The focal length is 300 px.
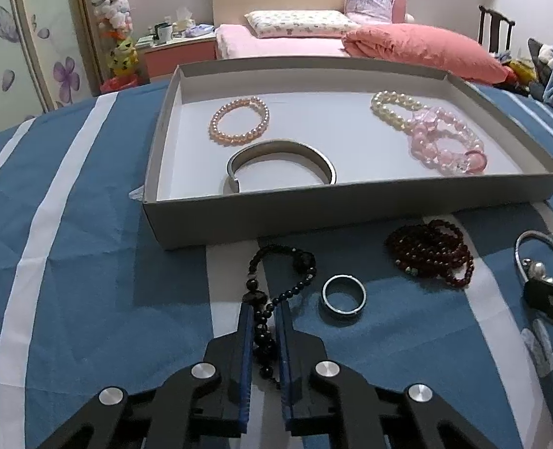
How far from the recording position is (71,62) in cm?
126.5

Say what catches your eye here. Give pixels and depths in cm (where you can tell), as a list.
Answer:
- steel ring (343, 300)
- black bead strand (266, 339)
- striped cloth (61, 271): 13.8 cm
- grey tray (343, 208): 14.7 cm

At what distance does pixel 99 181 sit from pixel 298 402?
0.652 feet

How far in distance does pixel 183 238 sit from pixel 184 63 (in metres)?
1.847

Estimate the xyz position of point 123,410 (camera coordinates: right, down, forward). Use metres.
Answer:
(-0.035, 0.043, 0.053)

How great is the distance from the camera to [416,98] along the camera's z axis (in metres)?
0.297

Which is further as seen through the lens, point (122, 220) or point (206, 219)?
point (122, 220)

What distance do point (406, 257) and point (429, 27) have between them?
1.529m

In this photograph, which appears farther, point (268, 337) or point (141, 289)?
point (141, 289)

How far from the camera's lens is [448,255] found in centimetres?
13.9

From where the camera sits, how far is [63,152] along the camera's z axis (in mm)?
222

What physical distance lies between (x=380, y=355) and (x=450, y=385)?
0.039 metres

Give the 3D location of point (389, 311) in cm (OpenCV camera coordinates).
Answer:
(5.3, 4.0, 13.0)

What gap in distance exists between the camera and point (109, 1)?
1.245m

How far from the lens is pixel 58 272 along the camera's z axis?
13.7cm

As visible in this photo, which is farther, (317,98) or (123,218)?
(317,98)

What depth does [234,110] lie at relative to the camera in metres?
0.252

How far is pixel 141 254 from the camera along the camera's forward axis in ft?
0.488
